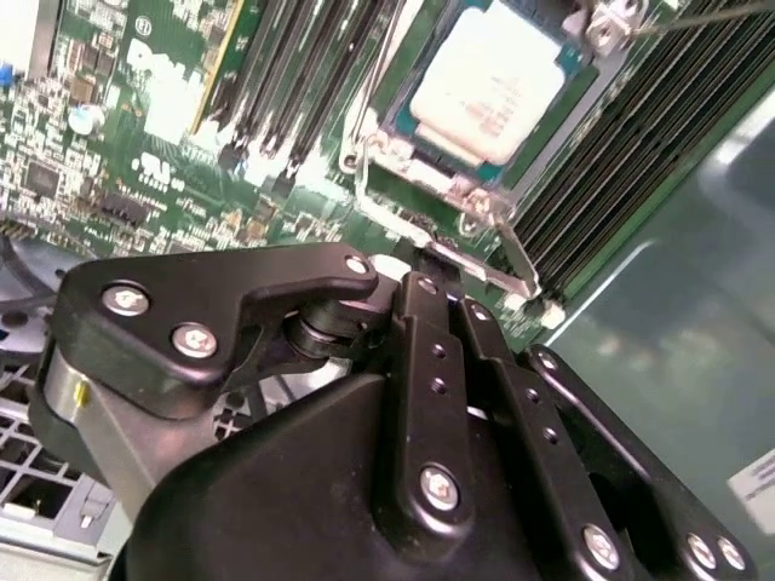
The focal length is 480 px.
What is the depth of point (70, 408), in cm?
7.3
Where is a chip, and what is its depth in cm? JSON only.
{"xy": [41, 180], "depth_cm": 18.7}
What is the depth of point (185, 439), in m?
0.07
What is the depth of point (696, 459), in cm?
14.2
